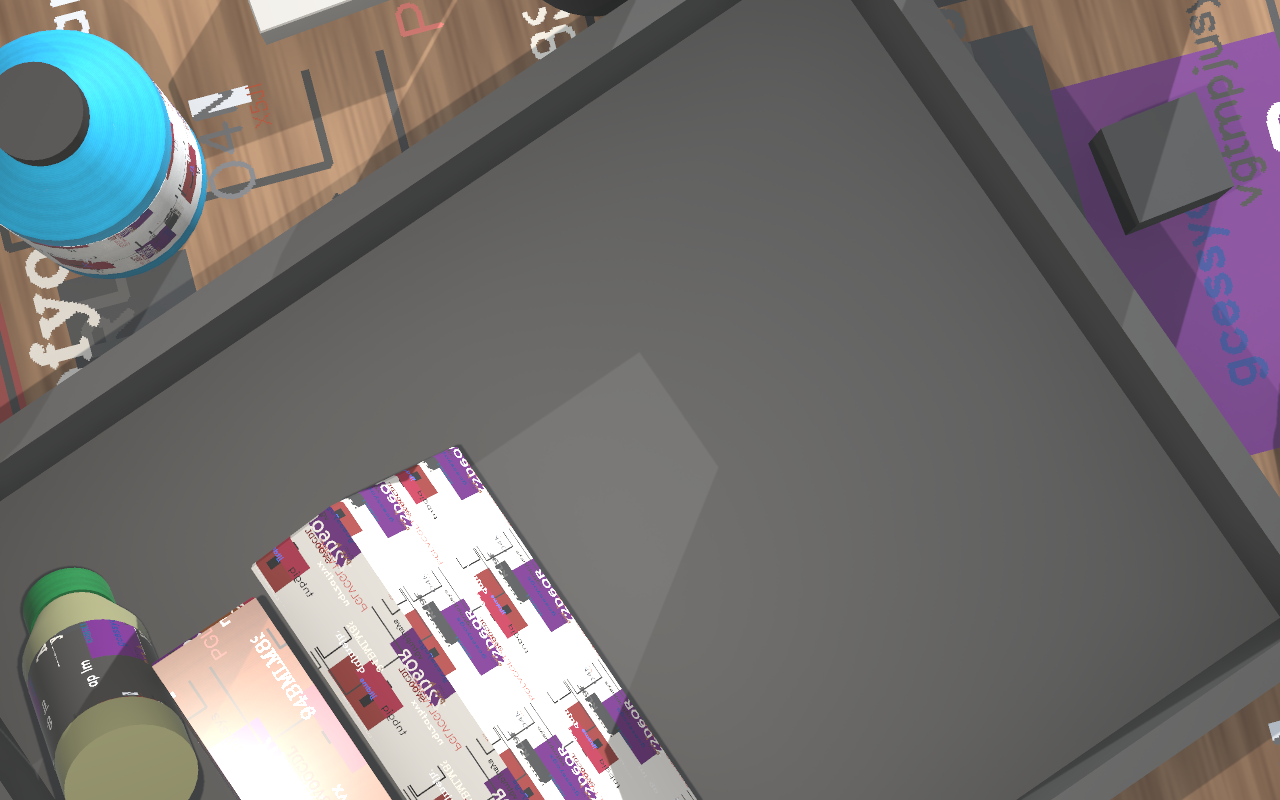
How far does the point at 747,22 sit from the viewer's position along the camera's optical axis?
48.17 inches

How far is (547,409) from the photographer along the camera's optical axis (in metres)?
1.213

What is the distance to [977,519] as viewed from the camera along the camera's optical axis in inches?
47.65

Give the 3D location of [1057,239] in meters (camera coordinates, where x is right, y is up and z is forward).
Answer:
(0.135, 0.052, 1.150)

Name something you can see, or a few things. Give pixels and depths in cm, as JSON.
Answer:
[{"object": "bottle", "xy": [94, 157], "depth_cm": 109.1}]

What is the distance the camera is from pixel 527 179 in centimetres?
121.9

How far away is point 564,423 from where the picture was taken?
121.3 centimetres

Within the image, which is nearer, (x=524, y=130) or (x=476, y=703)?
(x=476, y=703)

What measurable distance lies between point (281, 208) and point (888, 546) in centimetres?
23.9

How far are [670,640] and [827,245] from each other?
5.74 inches

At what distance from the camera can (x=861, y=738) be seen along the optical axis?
3.951 ft

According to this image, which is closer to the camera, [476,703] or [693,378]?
[476,703]

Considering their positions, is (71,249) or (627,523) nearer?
(71,249)

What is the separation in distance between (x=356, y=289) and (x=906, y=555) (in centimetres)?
20.9

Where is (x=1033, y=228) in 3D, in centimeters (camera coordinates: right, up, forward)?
(13.1, 5.7, 117.7)

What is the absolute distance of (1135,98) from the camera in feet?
4.018

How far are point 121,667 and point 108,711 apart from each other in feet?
0.075

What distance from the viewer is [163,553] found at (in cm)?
120.9
